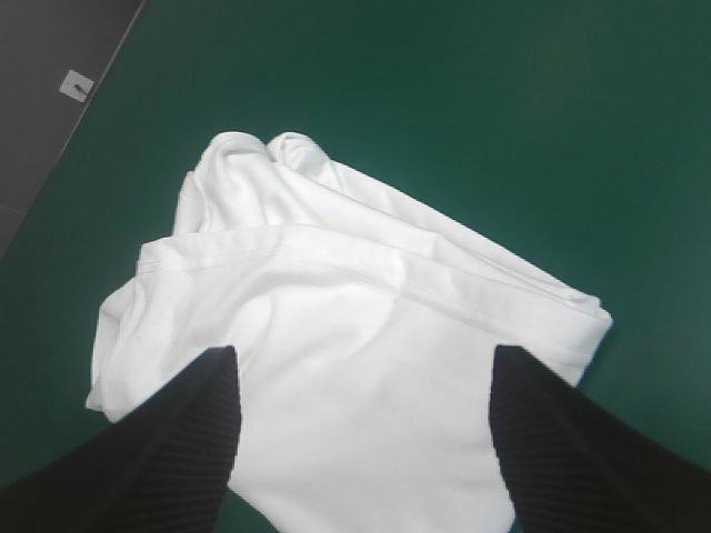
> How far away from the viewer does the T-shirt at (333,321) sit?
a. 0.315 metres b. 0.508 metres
a
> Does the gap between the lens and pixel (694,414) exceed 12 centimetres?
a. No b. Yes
b
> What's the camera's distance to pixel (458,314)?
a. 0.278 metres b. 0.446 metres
a
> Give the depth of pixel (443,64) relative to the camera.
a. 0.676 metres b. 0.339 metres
b
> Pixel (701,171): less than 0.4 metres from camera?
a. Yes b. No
a
